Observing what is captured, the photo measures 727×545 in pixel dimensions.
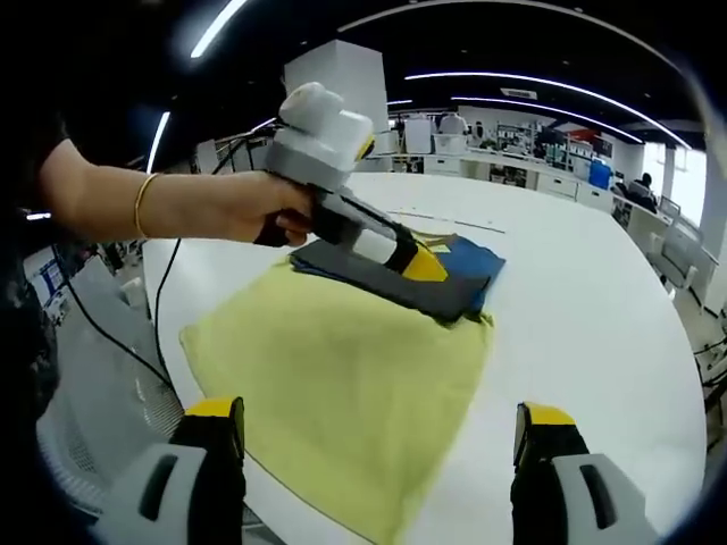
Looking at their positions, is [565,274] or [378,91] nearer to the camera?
[565,274]

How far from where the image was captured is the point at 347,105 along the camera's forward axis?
2233mm

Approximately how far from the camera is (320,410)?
183mm

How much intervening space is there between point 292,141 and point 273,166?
23 mm

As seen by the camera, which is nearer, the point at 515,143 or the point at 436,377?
the point at 436,377

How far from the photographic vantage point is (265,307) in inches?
11.97

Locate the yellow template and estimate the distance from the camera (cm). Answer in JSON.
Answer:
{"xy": [341, 386], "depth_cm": 20.2}

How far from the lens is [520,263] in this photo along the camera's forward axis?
13.45 inches

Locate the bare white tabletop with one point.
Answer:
(591,330)

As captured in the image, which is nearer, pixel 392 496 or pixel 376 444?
pixel 392 496

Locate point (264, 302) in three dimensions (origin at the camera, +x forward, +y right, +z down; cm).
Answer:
(31.3, -15.7, 1.2)

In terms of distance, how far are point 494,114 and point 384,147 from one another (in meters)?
4.872

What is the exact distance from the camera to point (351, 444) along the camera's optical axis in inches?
6.17

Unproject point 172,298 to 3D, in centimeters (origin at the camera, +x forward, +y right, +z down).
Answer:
(36.3, -41.9, 0.9)

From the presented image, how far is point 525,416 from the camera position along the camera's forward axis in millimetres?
81

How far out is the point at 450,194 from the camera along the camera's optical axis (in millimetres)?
711

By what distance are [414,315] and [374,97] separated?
350.5 cm

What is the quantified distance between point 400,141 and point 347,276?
8.779ft

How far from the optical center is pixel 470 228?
471mm
